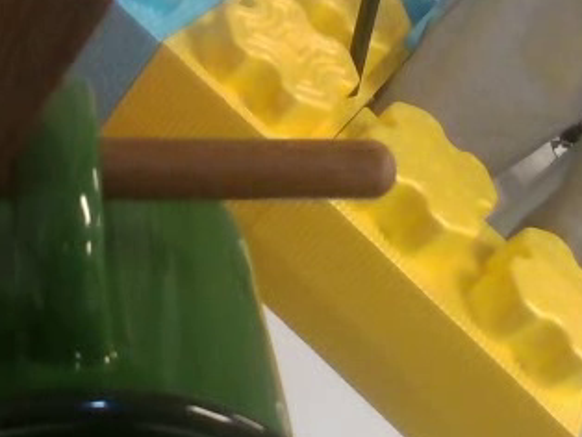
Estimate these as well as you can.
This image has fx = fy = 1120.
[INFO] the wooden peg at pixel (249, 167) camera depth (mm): 168
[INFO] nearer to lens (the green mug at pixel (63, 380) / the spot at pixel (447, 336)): green mug at pixel (63, 380)
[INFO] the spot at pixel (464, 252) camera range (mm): 913
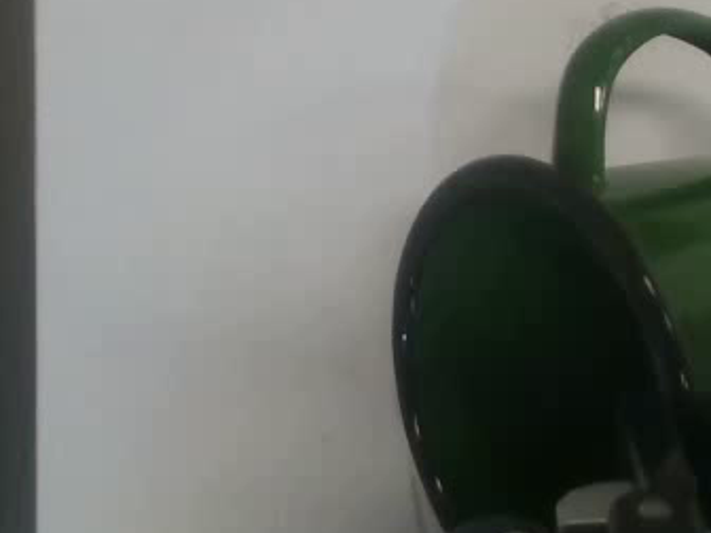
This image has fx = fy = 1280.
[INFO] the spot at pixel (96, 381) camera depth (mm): 372
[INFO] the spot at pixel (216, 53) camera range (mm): 346
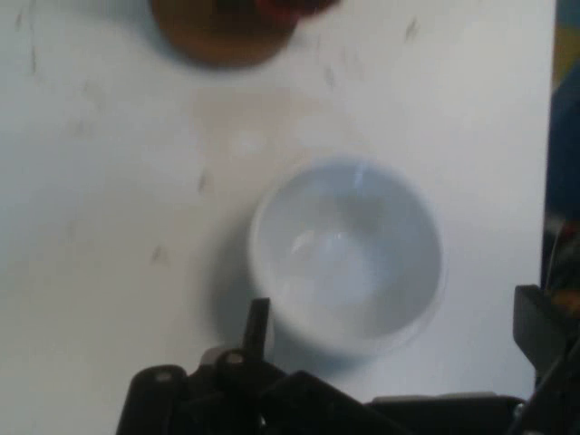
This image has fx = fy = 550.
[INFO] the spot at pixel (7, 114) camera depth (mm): 470
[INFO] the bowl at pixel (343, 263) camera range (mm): 429
